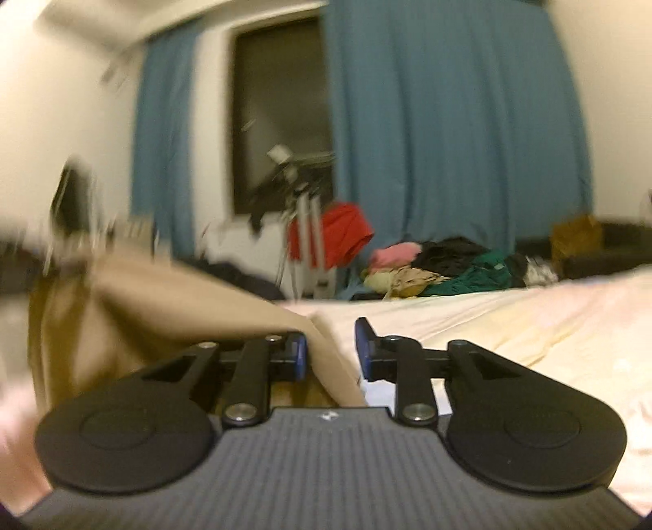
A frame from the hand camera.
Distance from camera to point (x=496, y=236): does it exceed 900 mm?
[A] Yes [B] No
A
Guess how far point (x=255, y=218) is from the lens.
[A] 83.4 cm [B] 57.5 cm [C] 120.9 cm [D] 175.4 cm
D
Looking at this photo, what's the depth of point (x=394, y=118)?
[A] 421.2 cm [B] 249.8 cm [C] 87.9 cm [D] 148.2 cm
D
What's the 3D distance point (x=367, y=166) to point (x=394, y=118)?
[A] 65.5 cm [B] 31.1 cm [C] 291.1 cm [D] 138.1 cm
B
